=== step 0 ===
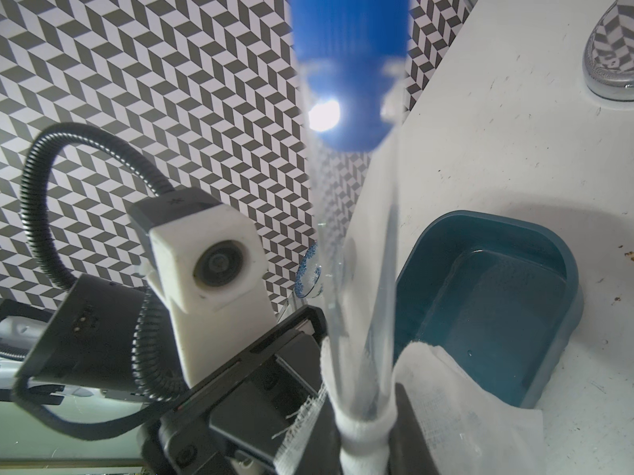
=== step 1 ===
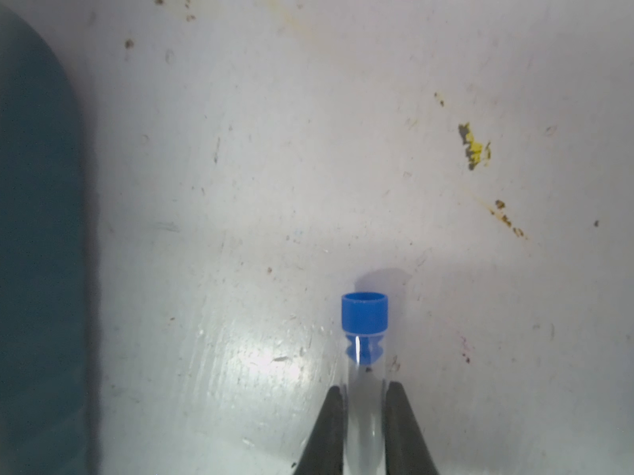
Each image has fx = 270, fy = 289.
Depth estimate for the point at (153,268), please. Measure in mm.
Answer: 110
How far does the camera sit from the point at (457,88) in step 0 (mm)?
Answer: 453
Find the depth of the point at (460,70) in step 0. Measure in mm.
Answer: 469
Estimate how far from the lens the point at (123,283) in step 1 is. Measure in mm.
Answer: 112
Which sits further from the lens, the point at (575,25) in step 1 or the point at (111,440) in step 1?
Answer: point at (111,440) in step 1
